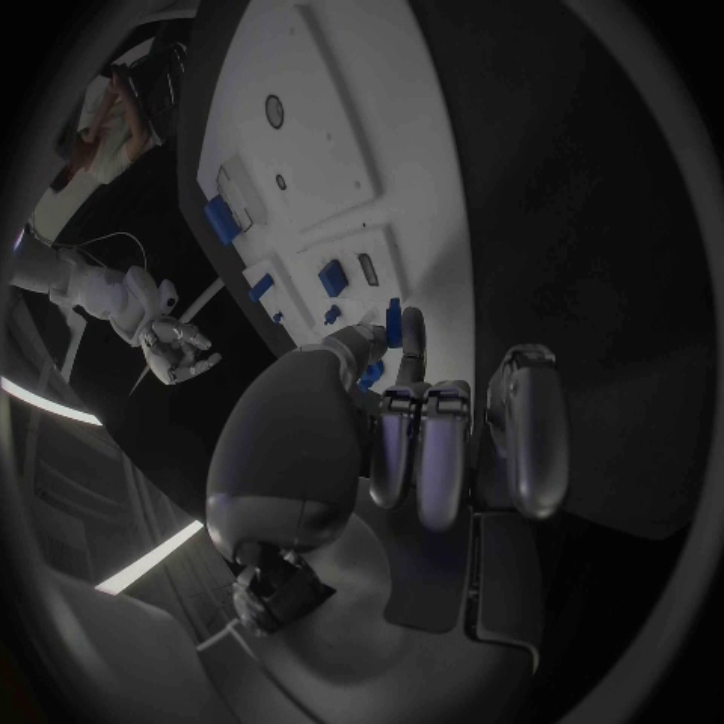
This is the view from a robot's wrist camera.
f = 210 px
Tell me how much more distant the spot at pixel (186,331) is than the spot at pixel (442,323). I need it in centimeters.
Roughly 12.9 cm
Find the depth of the board at (340,144). I need it in centimeters.
Roughly 9.3 cm
how far behind the spot at pixel (445,329), depth-wise, is the spot at pixel (314,309) in centimeters?
Roughly 11.0 cm
Range to the spot at pixel (377,230) in centimeters?
Roughly 12.2 cm
